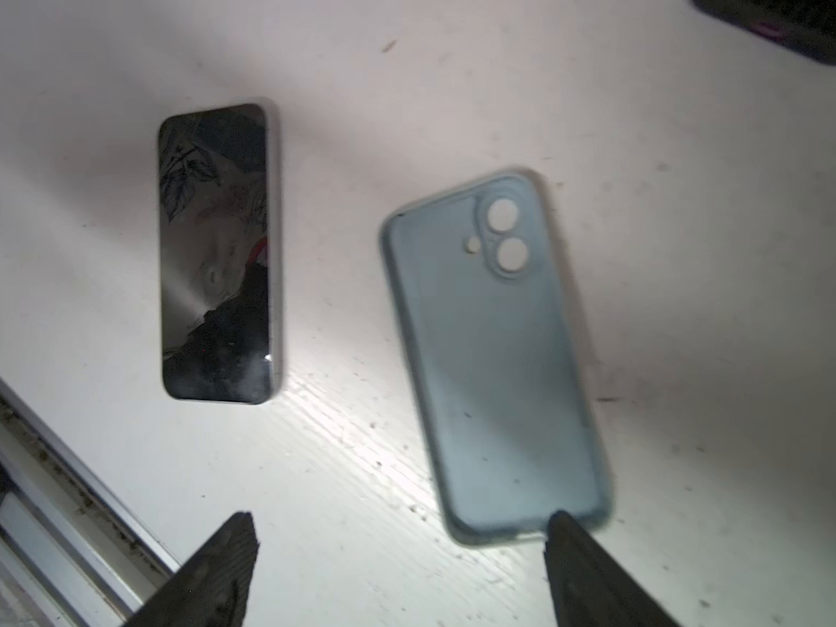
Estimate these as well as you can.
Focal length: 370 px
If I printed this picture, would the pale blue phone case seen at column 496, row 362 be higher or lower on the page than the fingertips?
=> In the picture, the pale blue phone case seen at column 496, row 362 appears higher than the fingertips.
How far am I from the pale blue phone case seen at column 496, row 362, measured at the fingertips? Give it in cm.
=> The pale blue phone case sits 9.4 centimetres from the gripper's fingertips.
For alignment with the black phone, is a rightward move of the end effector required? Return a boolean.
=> false
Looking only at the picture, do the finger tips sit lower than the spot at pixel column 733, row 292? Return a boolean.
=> True.
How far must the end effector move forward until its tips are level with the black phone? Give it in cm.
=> The fingertips would draw level with the black phone after a forward move of 13.3 centimetres.
